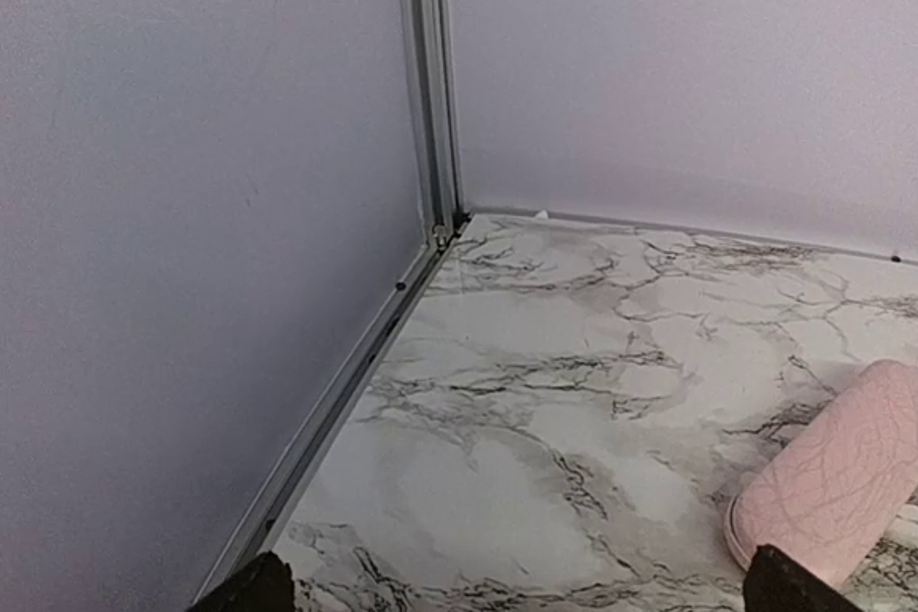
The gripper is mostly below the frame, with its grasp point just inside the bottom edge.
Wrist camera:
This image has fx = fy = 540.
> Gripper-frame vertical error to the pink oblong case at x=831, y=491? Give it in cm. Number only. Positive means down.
5.8
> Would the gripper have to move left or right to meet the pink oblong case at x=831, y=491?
right
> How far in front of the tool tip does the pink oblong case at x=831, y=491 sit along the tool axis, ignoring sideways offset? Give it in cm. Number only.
7.5
